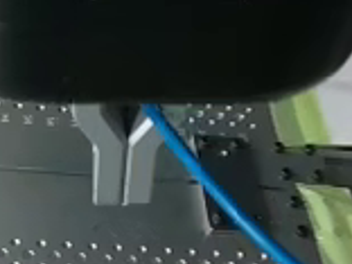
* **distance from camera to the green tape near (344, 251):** 59.1 cm.
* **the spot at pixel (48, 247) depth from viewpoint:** 51.3 cm.
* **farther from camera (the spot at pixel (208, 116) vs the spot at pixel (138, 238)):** The spot at pixel (208, 116).
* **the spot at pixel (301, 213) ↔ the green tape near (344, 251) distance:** 4.6 cm.
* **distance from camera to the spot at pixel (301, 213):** 60.8 cm.
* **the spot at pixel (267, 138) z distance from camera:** 65.3 cm.
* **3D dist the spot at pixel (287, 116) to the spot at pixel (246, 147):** 6.7 cm.
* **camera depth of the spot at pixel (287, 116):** 68.0 cm.
